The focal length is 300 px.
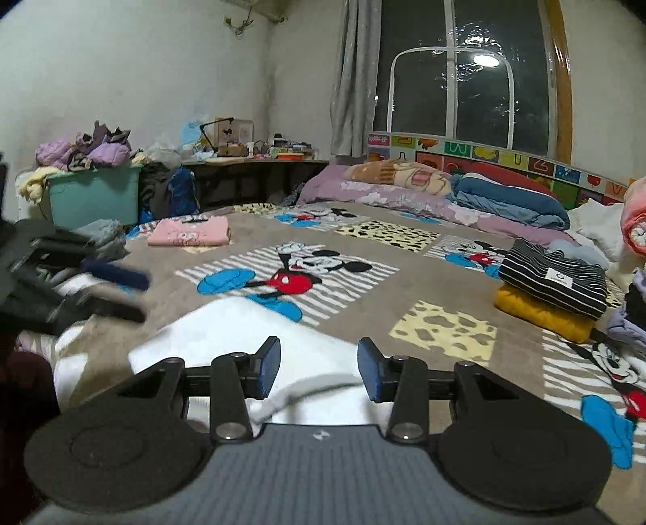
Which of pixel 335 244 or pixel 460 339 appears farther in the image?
pixel 335 244

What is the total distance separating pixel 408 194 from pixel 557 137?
3.369ft

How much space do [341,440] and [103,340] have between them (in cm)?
37.4

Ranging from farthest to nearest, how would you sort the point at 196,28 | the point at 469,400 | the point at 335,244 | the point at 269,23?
the point at 269,23, the point at 196,28, the point at 335,244, the point at 469,400

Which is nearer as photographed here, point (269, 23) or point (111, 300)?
point (111, 300)

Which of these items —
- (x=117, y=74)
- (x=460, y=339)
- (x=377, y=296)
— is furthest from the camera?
(x=117, y=74)

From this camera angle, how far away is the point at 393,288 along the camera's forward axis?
0.50m

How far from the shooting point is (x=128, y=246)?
2.086ft

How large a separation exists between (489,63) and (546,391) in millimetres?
1860

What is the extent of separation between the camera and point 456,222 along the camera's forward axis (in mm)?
1168

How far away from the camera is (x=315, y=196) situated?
5.257 ft

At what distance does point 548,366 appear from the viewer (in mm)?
293

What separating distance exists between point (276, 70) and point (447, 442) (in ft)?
8.78

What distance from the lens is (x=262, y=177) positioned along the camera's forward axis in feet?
7.71

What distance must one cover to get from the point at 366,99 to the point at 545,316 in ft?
5.84

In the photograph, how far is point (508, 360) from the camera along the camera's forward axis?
1.036ft

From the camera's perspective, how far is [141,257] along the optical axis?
57.6 cm

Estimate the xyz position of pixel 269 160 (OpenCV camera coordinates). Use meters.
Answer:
(-0.286, -0.653, 1.638)

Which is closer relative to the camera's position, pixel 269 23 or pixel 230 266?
pixel 230 266

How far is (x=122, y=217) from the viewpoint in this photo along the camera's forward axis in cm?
116.7

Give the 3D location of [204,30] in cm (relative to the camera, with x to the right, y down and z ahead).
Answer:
(-82.1, -174.6, 151.0)

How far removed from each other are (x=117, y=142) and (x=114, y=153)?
2.81 inches

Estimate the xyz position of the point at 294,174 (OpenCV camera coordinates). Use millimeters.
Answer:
(-192, -764, 2225)
